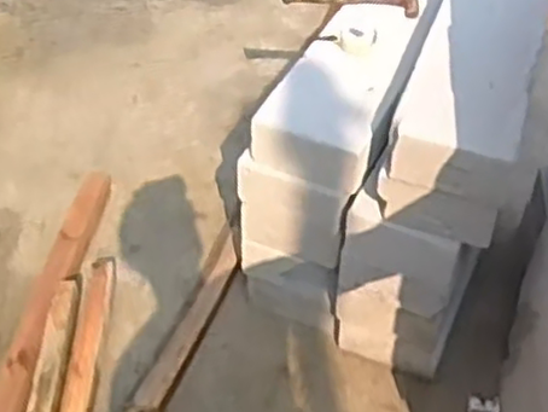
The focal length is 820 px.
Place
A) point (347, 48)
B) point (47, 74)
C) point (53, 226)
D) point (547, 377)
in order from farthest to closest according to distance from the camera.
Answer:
1. point (47, 74)
2. point (53, 226)
3. point (347, 48)
4. point (547, 377)

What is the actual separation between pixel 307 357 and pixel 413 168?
565 mm

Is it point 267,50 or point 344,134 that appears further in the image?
point 267,50

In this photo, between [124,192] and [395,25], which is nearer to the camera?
[395,25]

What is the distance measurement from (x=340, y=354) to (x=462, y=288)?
0.28m

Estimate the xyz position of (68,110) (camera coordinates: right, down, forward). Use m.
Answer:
(-0.542, -0.259, 2.281)

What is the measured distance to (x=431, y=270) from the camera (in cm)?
141.3

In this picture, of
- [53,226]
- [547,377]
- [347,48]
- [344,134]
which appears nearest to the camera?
[547,377]

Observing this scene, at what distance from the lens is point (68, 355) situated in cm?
157.8

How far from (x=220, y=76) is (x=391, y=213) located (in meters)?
1.04

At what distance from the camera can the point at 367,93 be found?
1487 mm

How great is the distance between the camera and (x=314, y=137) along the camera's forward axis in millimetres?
1364

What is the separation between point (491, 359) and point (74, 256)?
890 mm

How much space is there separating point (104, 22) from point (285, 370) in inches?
54.37

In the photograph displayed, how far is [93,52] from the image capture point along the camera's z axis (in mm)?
2456

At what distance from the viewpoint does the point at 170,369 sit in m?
1.64

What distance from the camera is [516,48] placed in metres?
1.39

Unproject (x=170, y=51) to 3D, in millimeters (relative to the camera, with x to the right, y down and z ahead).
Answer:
(-302, -461, 2476)

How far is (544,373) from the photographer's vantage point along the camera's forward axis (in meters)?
1.25

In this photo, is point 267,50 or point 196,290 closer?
point 196,290

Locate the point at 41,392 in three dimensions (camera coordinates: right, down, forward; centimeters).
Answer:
(-39.6, 31.9, 152.6)

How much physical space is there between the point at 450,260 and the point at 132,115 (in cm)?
116.9

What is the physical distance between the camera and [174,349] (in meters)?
1.68
